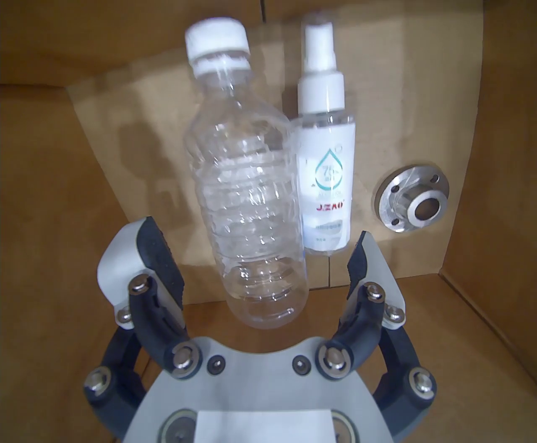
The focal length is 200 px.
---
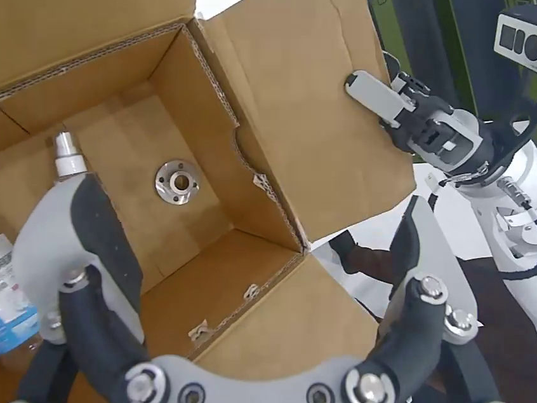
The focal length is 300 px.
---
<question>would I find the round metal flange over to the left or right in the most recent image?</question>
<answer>left</answer>
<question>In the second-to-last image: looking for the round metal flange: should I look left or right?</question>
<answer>right</answer>
